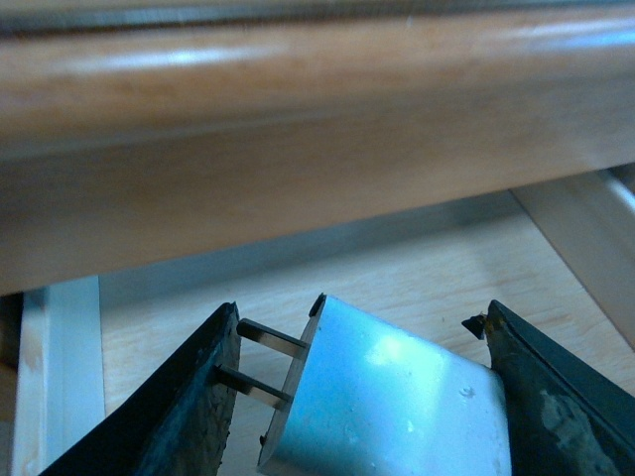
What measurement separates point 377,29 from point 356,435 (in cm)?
8.5

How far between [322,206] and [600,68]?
0.093 meters

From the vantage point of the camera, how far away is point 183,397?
0.224 ft

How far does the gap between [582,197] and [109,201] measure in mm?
309

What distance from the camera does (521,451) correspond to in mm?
76

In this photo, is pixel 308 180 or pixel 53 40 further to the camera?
pixel 308 180

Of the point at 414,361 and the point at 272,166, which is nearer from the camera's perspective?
the point at 414,361

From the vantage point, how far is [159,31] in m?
0.075

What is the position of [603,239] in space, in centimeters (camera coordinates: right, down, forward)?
(20.5, -0.3, 28.0)

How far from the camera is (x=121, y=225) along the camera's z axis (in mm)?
121

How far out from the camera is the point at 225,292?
0.871 feet

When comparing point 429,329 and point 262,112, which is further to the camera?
point 429,329

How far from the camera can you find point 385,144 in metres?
0.120

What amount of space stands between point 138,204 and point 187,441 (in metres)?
0.072

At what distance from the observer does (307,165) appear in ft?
0.388

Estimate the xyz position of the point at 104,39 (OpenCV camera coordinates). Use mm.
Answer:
(-39, -38, 73)

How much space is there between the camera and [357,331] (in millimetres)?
86

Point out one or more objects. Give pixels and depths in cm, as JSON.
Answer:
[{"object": "open drawer", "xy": [428, 263], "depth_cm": 29.9}, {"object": "charger", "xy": [397, 397], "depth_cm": 7.8}]
